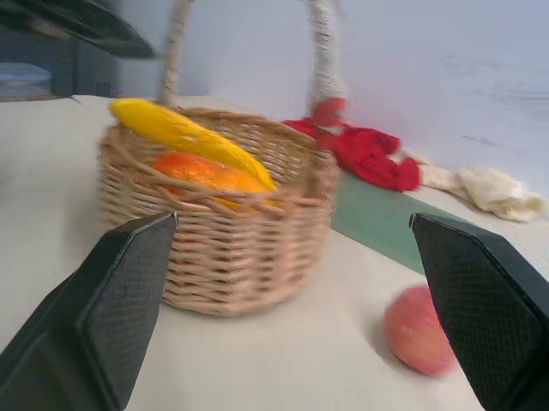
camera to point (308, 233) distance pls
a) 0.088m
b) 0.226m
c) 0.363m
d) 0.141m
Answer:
b
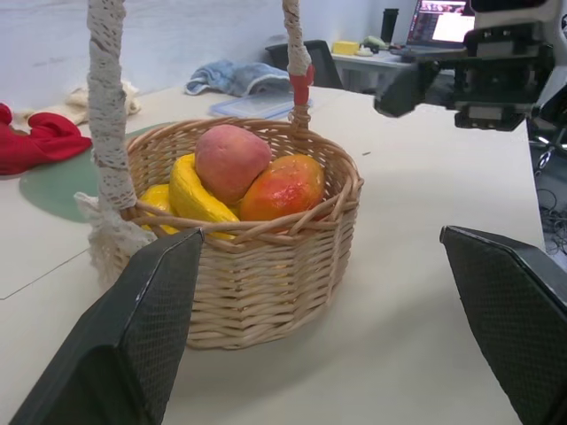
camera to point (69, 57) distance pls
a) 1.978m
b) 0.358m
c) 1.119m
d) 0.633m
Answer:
d
